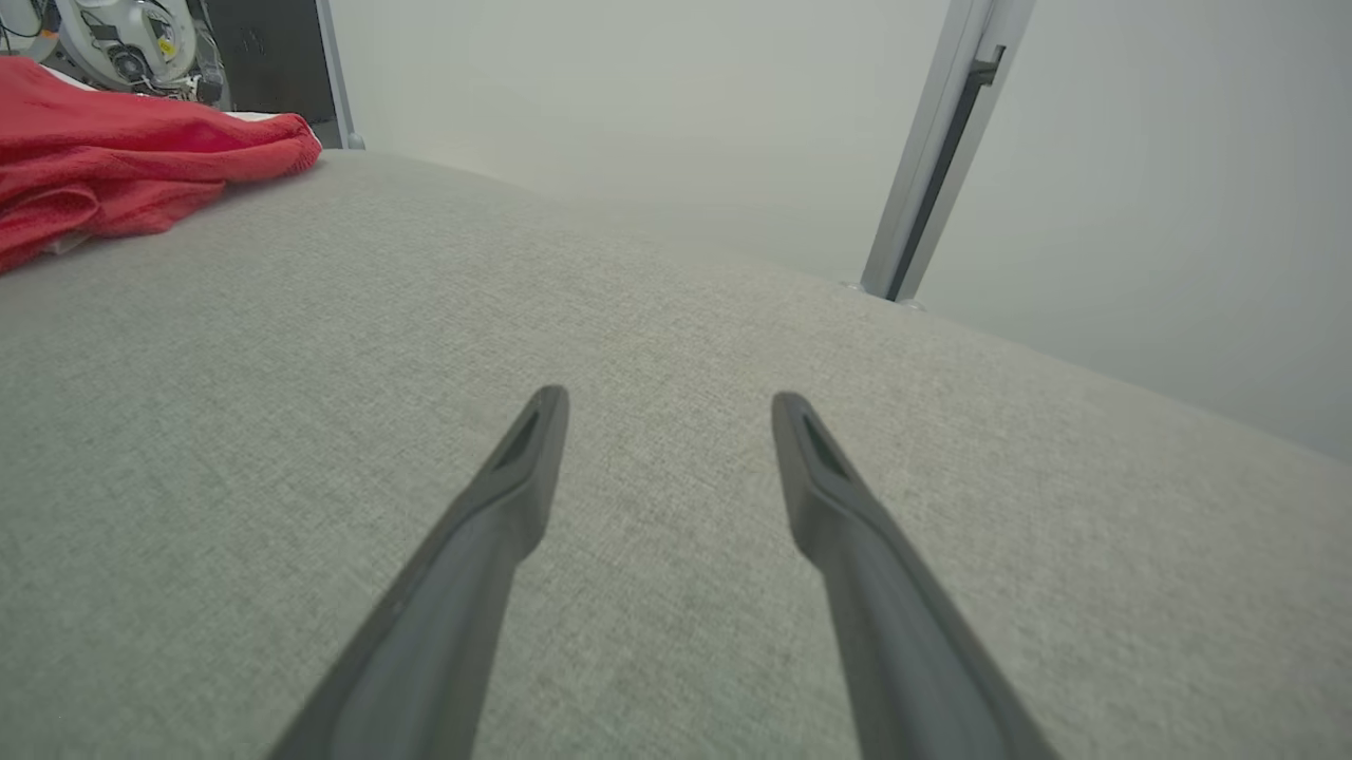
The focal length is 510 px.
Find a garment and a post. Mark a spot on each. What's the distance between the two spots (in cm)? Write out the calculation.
Garment: at (116, 169), depth ≈ 26.5 cm
Post: at (930, 158), depth ≈ 53.2 cm
Gap in the image plane ≈ 58.7 cm
Depth gap = 53.2 - 26.5 = 26.7 cm
Straight-line distance = sqrt(gap in the image plane^2 + depth gap^2) = sqrt(58.7^2 + 26.7^2) = 64.5 cm
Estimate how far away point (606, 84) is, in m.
0.67
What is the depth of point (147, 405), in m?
0.17
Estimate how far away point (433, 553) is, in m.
0.07
